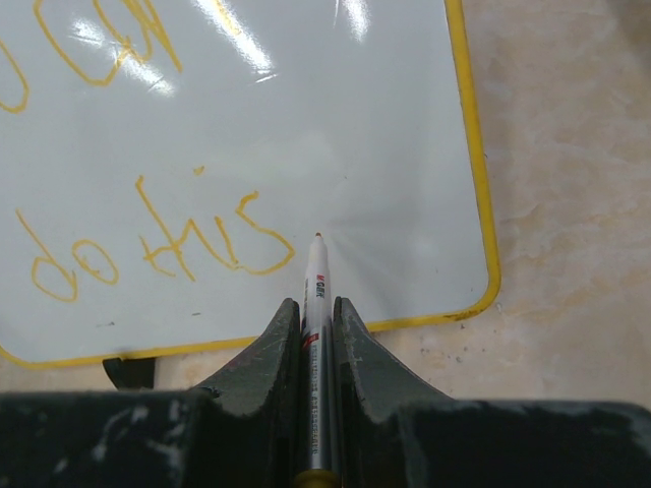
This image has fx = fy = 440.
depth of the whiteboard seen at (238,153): 8.2 inches
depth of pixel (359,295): 9.4 inches
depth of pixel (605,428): 1.3 inches
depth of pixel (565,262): 10.2 inches
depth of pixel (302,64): 7.2 inches
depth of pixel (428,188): 7.9 inches
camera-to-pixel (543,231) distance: 10.7 inches
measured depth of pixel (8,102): 8.5 inches
